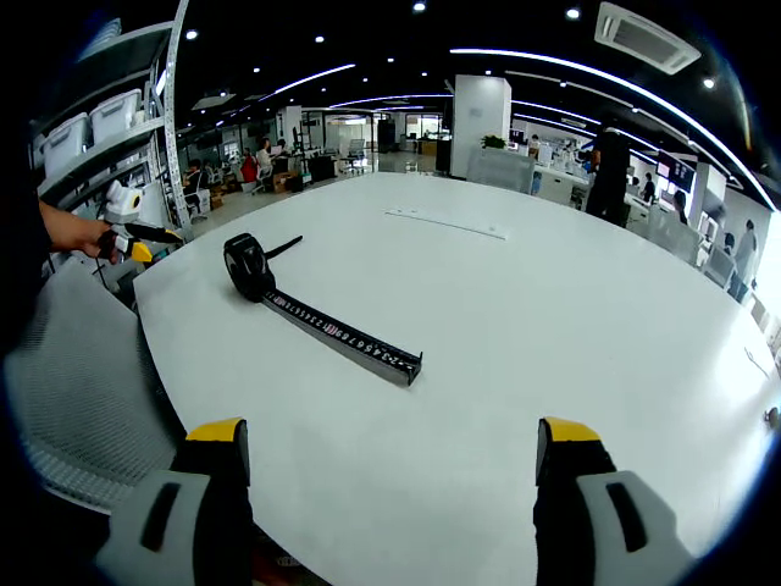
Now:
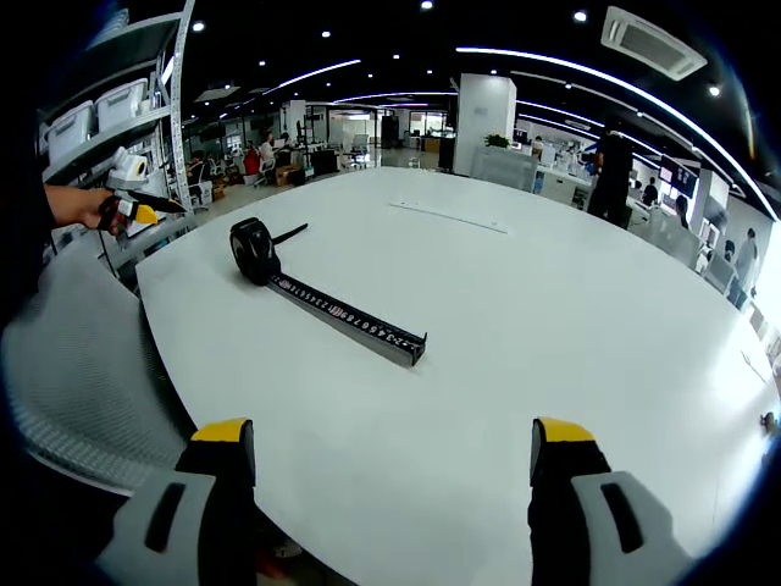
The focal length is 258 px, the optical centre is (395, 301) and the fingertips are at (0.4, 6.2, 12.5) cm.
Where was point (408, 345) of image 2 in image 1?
[404, 364]
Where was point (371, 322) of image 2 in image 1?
[366, 341]
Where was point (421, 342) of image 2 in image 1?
[417, 361]
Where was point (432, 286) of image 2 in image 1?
[428, 299]
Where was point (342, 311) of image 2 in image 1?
[337, 330]
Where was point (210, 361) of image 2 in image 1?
[207, 381]
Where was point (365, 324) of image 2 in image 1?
[360, 342]
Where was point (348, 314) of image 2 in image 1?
[343, 332]
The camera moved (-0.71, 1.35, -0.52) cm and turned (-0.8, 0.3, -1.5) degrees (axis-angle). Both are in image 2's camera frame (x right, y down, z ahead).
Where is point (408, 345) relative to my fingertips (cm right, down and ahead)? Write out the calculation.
Same point in image 1: (404, 364)
Lens distortion: too large to triangulate
Estimated depth ≈ 23.3 cm
Right of the camera = (x − centre x) × depth ÷ focal length = (408 − 395) × 23.3 ÷ 258 = 1.2 cm
Down from the camera = (y − centre y) × depth ÷ focal length = (345 − 301) × 23.3 ÷ 258 = 4.0 cm
Offset = (right, down, depth) − fingertips = (1.2, 4.0, 23.3) − (0.4, 6.2, 12.5) = (0.8, -2.2, 10.8) cm
Would the fingertips close on that exact spot? no
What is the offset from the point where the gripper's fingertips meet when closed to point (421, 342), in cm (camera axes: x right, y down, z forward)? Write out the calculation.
Same point in image 1: (417, 361)
Lens distortion: small
Without the rotation = (417, 361) rotated by (0.8, -0.3, 1.5) degrees = (414, 358)
Shift in y = 358 − 342 = 16 px
Pixels from centre = 358 − 301 = 57 px
Depth = (focal length × move down − pixels from centre × move ahead) ÷ shift = (258 × 1.35 − 57 × (-0.52)) ÷ 16 = (348.3 − (-29.64)) ÷ 16 = 377.94 ÷ 16 = 23.6 cm
Right of the camera = (x − centre x) × depth ÷ focal length = (421 − 395) × 23.6 ÷ 258 = 2.4 cm
Down from the camera = (y − centre y) × depth ÷ focal length = (342 − 301) × 23.6 ÷ 258 = 3.8 cm
Offset = (right, down, depth) − fingertips = (2.4, 3.8, 23.6) − (0.4, 6.2, 12.5) = (2.0, -2.4, 11.1) cm
Would the fingertips close on that exact spot? no
